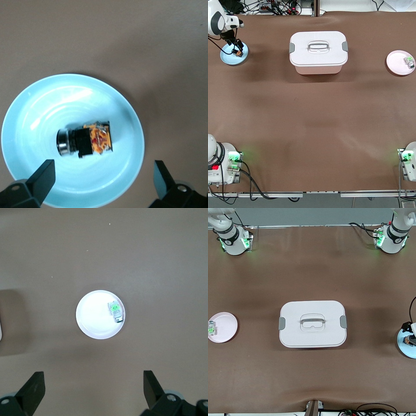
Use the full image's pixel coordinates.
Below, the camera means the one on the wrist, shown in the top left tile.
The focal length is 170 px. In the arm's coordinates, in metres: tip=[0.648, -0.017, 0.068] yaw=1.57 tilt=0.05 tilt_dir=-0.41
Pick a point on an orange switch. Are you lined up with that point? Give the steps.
Orange switch: pixel (87, 140)
Spot straight below the gripper: (107, 152)
Error right in the picture ≈ -0.023 m
Error up in the picture ≈ 0.016 m
Picture right, in the arm's axes = (cos(yaw), sin(yaw)) = (cos(1.57), sin(1.57)) = (0.001, 1.000)
Picture up, in the arm's axes = (-sin(yaw), cos(yaw)) = (-1.000, 0.001)
Move = error right * picture right + error up * picture up = -0.023 * (0.001, 1.000) + 0.016 * (-1.000, 0.001) = (-0.016, -0.023) m
Target = tip + move = (0.648, -0.017) + (-0.016, -0.023) = (0.632, -0.040) m
Length of the move = sqrt((-0.016)^2 + (-0.023)^2) = 0.028 m
Lined up (within 0.02 m)? 0.028 >= 0.02, so no
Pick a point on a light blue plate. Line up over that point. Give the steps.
Light blue plate: pixel (22, 112)
Spot straight below the gripper: (107, 152)
Error right in the picture ≈ -0.110 m
Error up in the picture ≈ 0.048 m
Picture right, in the arm's axes = (cos(yaw), sin(yaw)) = (cos(1.57), sin(1.57)) = (0.001, 1.000)
Picture up, in the arm's axes = (-sin(yaw), cos(yaw)) = (-1.000, 0.001)
Move = error right * picture right + error up * picture up = -0.110 * (0.001, 1.000) + 0.048 * (-1.000, 0.001) = (-0.048, -0.110) m
Target = tip + move = (0.648, -0.017) + (-0.048, -0.110) = (0.600, -0.127) m
Length of the move = sqrt((-0.048)^2 + (-0.110)^2) = 0.120 m
Lined up already (within 0.02 m)? 0.120 >= 0.02, so no
